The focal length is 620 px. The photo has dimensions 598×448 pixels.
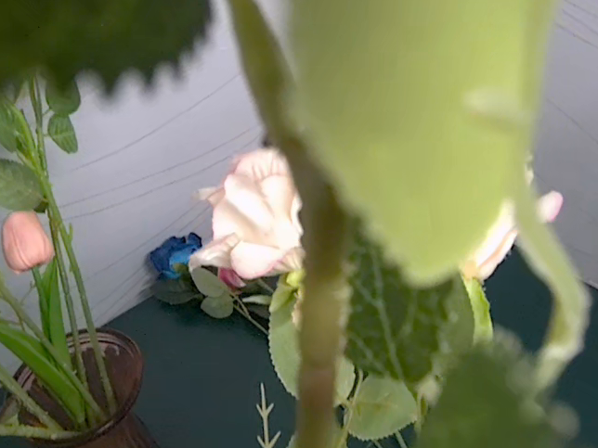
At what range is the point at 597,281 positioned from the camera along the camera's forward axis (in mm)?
818

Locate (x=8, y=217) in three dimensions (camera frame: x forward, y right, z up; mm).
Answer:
(464, -216, 5)

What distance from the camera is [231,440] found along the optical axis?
26.06 inches

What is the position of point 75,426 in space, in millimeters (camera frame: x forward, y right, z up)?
(485, -172, -144)

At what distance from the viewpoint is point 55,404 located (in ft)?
1.582

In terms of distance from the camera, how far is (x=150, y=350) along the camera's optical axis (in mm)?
757

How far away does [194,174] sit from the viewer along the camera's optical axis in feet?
2.683

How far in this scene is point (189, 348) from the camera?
75.5 centimetres

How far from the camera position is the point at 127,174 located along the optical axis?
2.443ft

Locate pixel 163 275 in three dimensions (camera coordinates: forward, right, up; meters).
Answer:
(0.829, -0.179, -0.062)

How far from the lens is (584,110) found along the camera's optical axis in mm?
755

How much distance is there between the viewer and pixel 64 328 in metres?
0.483

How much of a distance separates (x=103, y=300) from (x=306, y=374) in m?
0.739
